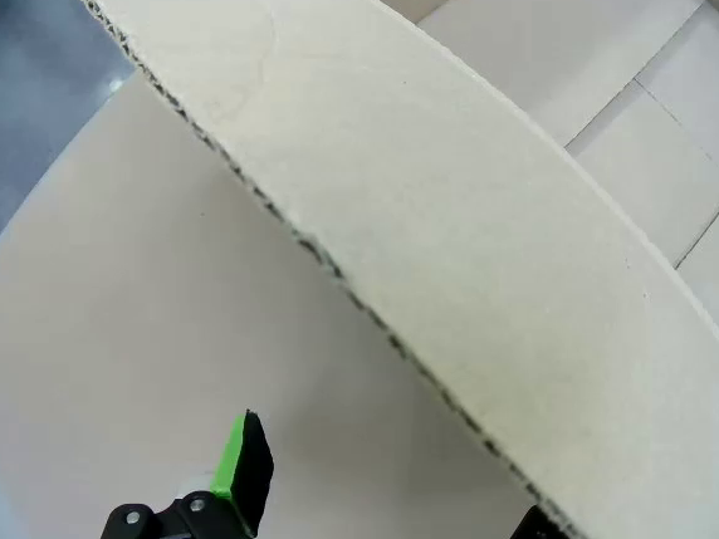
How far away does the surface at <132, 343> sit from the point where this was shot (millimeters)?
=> 277 mm from the camera.
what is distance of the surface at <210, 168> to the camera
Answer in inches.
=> That's 11.0 in.
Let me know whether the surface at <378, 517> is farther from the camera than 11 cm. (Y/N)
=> Y.
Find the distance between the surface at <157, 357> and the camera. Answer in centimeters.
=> Around 27.2 cm.
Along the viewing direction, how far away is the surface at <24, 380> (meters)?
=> It's roughly 0.295 m from the lens.
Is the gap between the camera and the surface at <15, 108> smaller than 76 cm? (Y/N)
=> N.
